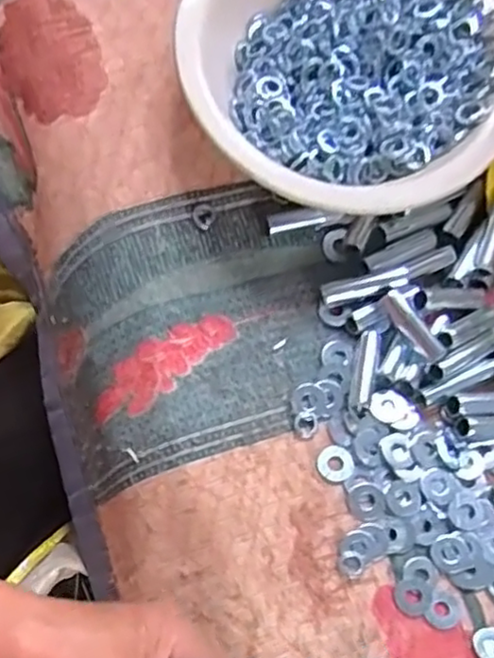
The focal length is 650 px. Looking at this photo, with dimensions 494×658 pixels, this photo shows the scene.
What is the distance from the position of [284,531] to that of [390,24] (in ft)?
0.87

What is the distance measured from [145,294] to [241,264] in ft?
0.18

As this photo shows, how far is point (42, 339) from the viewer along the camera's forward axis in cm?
40.1

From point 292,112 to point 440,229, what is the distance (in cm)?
10.1

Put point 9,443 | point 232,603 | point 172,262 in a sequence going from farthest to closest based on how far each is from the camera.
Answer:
1. point 9,443
2. point 172,262
3. point 232,603

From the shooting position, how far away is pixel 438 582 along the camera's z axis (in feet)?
1.09

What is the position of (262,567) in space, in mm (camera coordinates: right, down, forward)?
(8, 119, 312)

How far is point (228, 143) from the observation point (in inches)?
13.88

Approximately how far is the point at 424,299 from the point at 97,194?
179 millimetres

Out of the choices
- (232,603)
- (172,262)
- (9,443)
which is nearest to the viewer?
(232,603)

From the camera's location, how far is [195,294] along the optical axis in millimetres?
356

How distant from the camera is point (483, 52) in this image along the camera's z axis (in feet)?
1.29

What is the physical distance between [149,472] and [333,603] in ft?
0.37

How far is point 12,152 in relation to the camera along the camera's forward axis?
1.358 feet

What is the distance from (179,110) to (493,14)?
15.8 cm

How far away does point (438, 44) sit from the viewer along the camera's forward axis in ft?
1.29

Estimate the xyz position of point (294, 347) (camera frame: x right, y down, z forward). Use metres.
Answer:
(0.023, 0.014, 0.364)

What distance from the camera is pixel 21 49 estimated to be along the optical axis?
406 mm

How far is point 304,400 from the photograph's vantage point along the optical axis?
1.156 feet

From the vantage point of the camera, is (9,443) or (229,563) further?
(9,443)

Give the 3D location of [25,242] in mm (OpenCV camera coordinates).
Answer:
(-141, -53, 413)
